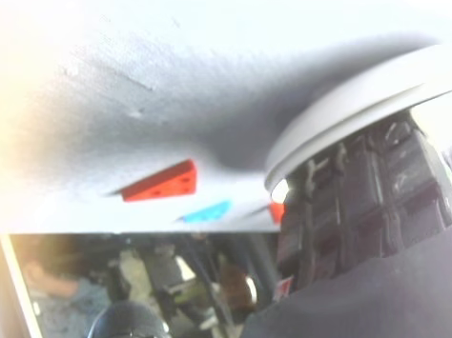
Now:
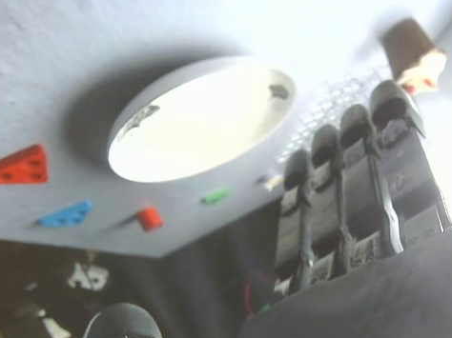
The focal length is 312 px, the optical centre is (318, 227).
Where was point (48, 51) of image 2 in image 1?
[213, 63]
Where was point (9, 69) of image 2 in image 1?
[164, 90]
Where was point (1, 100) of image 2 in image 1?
[154, 124]
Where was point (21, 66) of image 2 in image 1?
[179, 84]
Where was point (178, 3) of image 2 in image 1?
out of view
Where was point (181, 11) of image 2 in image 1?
out of view
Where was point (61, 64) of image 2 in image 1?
[227, 77]
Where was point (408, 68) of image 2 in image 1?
out of view
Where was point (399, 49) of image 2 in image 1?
out of view
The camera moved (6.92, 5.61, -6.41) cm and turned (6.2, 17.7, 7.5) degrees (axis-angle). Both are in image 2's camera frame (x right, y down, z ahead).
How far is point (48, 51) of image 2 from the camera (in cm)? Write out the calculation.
Same point in image 1: (213, 63)
Lens distortion: too large to triangulate
Depth by eye ~ 17.2 cm
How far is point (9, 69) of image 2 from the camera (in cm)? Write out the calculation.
Same point in image 1: (164, 90)
Lens distortion: too large to triangulate
Depth by eye ~ 16.8 cm
